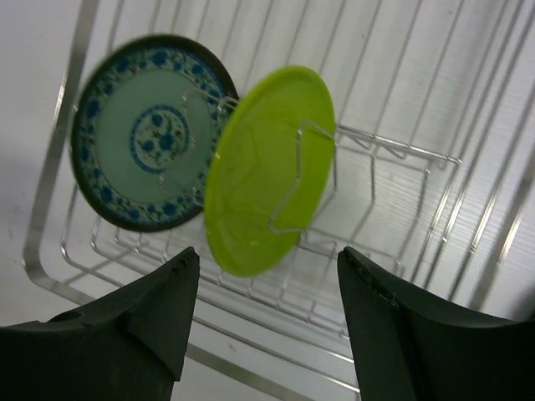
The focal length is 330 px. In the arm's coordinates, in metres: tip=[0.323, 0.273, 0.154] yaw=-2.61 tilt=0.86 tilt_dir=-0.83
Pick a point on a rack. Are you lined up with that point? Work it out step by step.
Rack: at (405, 200)
Spot straight below the gripper: (307, 227)
Error right in the picture ≈ 0.085 m
Error up in the picture ≈ 0.023 m
Picture right, in the arm's axes = (cos(yaw), sin(yaw)) = (cos(-2.61), sin(-2.61)) = (-0.862, -0.507)
Picture up, in the arm's axes = (-sin(yaw), cos(yaw)) = (0.507, -0.862)
Move = error right × picture right + error up × picture up = 0.085 × (-0.862, -0.507) + 0.023 × (0.507, -0.862) = (-0.062, -0.063) m
New position = tip + move = (0.323, 0.273) + (-0.062, -0.063) = (0.261, 0.210) m
Length of the move = √((-0.062)² + (-0.063)²) = 0.088 m
Lined up (within 0.02 m)? 0.088 ≥ 0.02, so no
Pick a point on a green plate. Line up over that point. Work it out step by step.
Green plate: at (136, 131)
Spot straight below the gripper: (307, 227)
Error right in the picture ≈ -0.111 m
Error up in the picture ≈ 0.074 m
Picture right, in the arm's axes = (cos(yaw), sin(yaw)) = (cos(-2.61), sin(-2.61)) = (-0.862, -0.507)
Picture up, in the arm's axes = (-sin(yaw), cos(yaw)) = (0.507, -0.862)
Move = error right × picture right + error up × picture up = -0.111 × (-0.862, -0.507) + 0.074 × (0.507, -0.862) = (0.133, -0.008) m
New position = tip + move = (0.323, 0.273) + (0.133, -0.008) = (0.456, 0.265) m
Length of the move = √(0.133² + (-0.008)²) = 0.133 m
Lined up before moving (within 0.02 m)? 0.133 ≥ 0.02, so no
